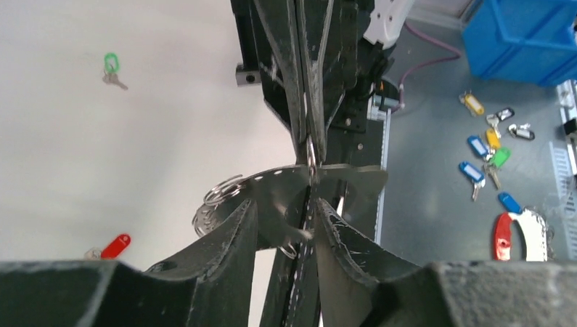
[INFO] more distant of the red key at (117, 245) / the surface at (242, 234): the red key at (117, 245)
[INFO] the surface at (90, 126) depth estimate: 55.0 cm
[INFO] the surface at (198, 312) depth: 5.4 cm
